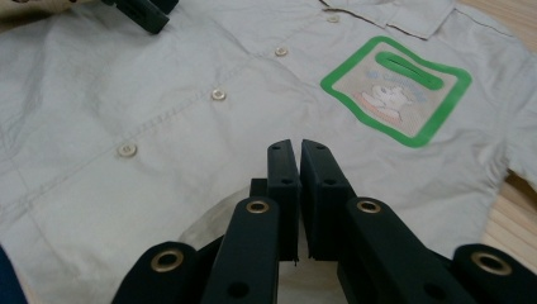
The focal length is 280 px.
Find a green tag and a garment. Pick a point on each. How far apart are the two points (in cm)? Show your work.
Green tag: at (402, 91), depth: about 22.3 cm
Garment: at (107, 85), depth: about 21.9 cm
Gap across the image: about 23.8 cm
Depth gap = 22.3 - 21.9 = 0.4 cm
Total distance = sqrt(gap across the image^2 + depth gap^2) = sqrt(23.8^2 + 0.4^2) = 23.8 cm
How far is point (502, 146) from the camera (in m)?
0.197
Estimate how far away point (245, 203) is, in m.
0.075
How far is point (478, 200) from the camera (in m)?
0.169
